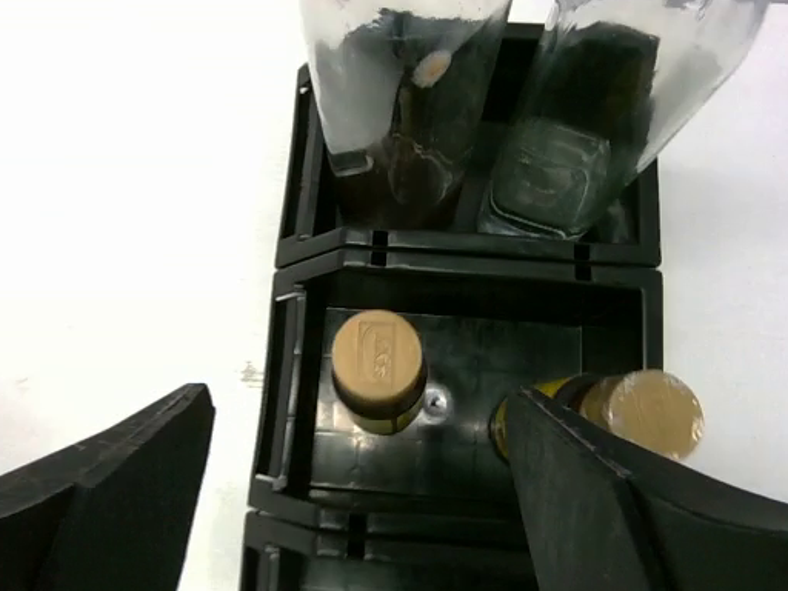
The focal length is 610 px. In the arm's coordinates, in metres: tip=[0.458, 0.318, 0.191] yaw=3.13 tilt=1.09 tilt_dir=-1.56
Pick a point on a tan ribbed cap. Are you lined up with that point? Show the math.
Tan ribbed cap: at (376, 347)
Spot straight below the gripper: (361, 409)
Gap right in the image: about 0.005 m
Gap up in the image: about 0.018 m
Image right, in the arm's axes = (cos(yaw), sin(yaw)) = (cos(3.13), sin(3.13)) = (-1.000, 0.012)
Image up, in the arm's axes = (-sin(yaw), cos(yaw)) = (-0.012, -1.000)
Move = gap right * image right + gap up * image up = 0.005 * (-1.000, 0.012) + 0.018 * (-0.012, -1.000) = (-0.005, -0.018) m
Goal = tip + move = (0.458, 0.318) + (-0.005, -0.018) = (0.453, 0.300) m
Distance to move = sqrt((-0.005)^2 + (-0.018)^2) = 0.019 m
Lined up (within 0.02 m)? 0.019 < 0.02, so yes
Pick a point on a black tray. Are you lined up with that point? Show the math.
Black tray: at (502, 323)
Spot straight below the gripper: (361, 409)
Gap right in the image: about 0.070 m
Gap up in the image: about 0.058 m
Image right, in the arm's axes = (cos(yaw), sin(yaw)) = (cos(3.13), sin(3.13)) = (-1.000, 0.012)
Image up, in the arm's axes = (-sin(yaw), cos(yaw)) = (-0.012, -1.000)
Move = gap right * image right + gap up * image up = 0.070 * (-1.000, 0.012) + 0.058 * (-0.012, -1.000) = (-0.071, -0.057) m
Goal = tip + move = (0.458, 0.318) + (-0.071, -0.057) = (0.387, 0.261) m
Distance to move = sqrt((-0.071)^2 + (-0.057)^2) = 0.091 m
Lined up (within 0.02 m)? 0.091 >= 0.02, so no
